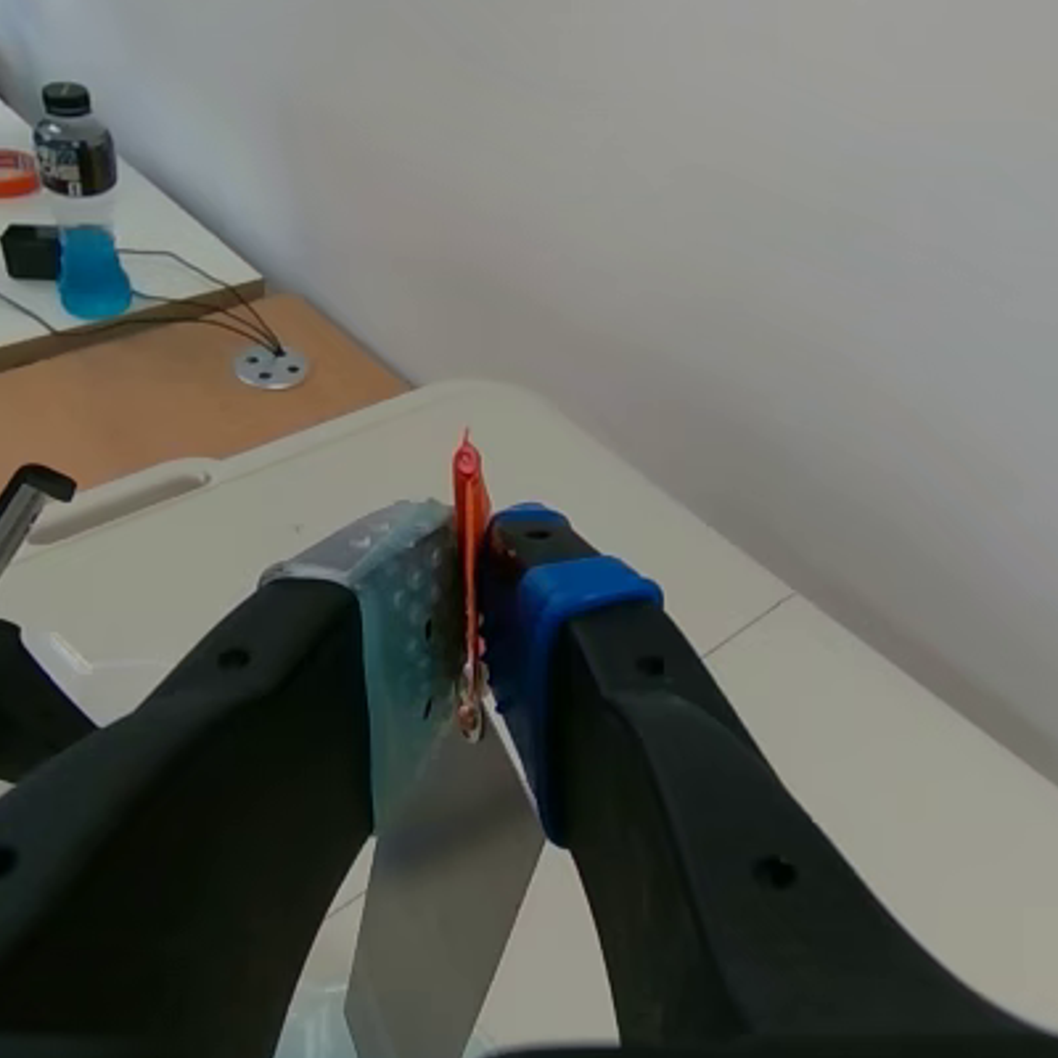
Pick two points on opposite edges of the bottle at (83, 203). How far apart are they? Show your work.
True span ≈ 22.5 cm
Edge pixels: (63, 83), (103, 315)
Span in pixels = sqrt((103 - 63)^2 + (315 - 83)^2) = 235 px
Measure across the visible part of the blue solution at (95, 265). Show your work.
True span ≈ 9.5 cm
Edge pixels: (95, 226), (95, 318)
Span in pixels = 318 - 226 = 92 px
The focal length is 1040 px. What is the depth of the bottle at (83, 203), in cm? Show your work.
Distance = focal length * true span / span in pixels = 1040 * 22.5 / 235 = 99.6 cm
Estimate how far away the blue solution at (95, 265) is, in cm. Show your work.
Distance = focal length * true span / span in pixels = 1040 * 9.5 / 92 = 107.4 cm
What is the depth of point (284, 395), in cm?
101.4
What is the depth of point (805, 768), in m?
0.504
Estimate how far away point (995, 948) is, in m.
0.448
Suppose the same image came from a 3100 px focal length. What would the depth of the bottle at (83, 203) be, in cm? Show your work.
Distance = focal length * true span / span in pixels = 3100 * 22.5 / 235 = 296.8 cm
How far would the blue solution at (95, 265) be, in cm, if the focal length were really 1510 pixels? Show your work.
Distance = focal length * true span / span in pixels = 1510 * 9.5 / 92 = 155.9 cm
